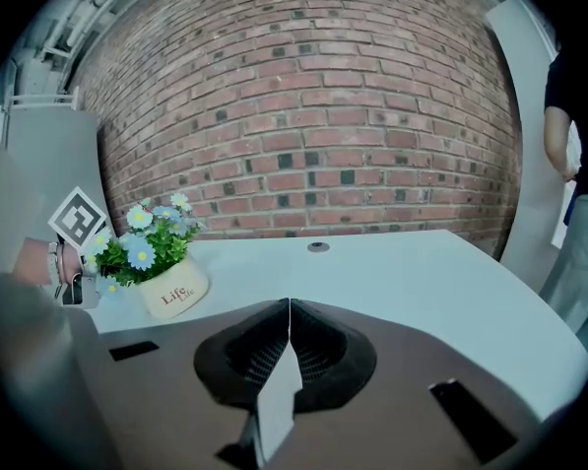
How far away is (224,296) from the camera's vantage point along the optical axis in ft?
0.83

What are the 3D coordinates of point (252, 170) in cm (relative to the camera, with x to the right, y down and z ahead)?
(-12.5, -19.3, 41.8)

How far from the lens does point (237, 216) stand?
48.1 centimetres

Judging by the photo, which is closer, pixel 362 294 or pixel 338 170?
pixel 362 294

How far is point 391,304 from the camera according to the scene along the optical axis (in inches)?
7.87

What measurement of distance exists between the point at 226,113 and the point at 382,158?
1.597ft

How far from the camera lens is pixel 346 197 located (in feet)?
1.40

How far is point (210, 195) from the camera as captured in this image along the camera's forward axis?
1.506 ft

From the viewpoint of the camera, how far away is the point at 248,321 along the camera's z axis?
75mm

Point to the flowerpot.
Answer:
[173, 290]

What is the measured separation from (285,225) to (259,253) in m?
0.13

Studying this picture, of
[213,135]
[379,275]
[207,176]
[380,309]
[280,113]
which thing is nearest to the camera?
[380,309]

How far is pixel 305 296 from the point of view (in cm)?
24.5

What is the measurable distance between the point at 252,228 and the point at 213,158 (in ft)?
0.87

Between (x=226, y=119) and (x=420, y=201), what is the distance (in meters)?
0.67

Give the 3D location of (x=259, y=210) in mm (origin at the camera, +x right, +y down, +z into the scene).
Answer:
(-111, -79, 466)

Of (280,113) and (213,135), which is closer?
(280,113)

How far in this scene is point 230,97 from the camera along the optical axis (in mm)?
326
